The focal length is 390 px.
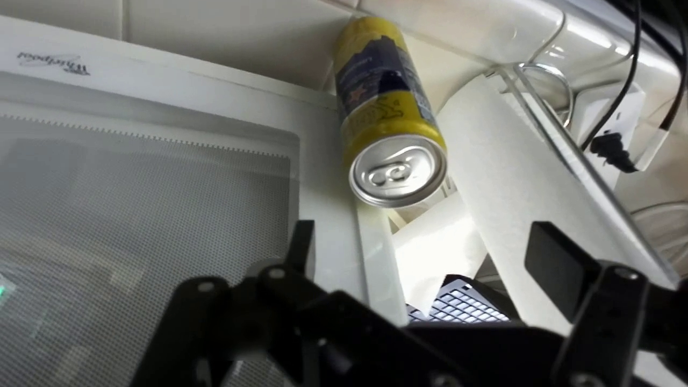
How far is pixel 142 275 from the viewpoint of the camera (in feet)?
0.601

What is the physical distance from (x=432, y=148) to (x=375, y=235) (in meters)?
0.060

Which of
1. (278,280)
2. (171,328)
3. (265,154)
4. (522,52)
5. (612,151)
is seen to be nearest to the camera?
(171,328)

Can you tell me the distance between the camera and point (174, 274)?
0.617ft

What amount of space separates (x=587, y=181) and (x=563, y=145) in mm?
34

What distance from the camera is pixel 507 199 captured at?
0.264 metres

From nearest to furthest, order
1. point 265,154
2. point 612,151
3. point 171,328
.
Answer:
point 171,328, point 265,154, point 612,151

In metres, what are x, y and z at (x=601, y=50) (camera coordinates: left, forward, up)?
(-0.208, 0.323, 0.119)

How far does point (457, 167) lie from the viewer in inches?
13.00

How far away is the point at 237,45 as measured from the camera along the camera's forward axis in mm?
301

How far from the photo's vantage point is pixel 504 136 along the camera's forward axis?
0.928 feet

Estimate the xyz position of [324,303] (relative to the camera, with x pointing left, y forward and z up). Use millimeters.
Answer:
(5, 94, -26)

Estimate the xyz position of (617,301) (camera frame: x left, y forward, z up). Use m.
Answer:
(-0.066, 0.096, -0.026)

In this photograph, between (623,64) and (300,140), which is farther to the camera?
(623,64)

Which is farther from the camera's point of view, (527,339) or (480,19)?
(480,19)

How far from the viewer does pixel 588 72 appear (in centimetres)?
33.7

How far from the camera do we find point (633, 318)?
0.090 meters

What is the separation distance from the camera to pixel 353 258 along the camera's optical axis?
21.1cm

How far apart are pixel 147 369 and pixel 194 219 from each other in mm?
142

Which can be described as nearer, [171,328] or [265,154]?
[171,328]

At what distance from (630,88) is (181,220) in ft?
1.204

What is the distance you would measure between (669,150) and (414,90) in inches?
14.13

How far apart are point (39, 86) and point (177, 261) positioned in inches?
5.50
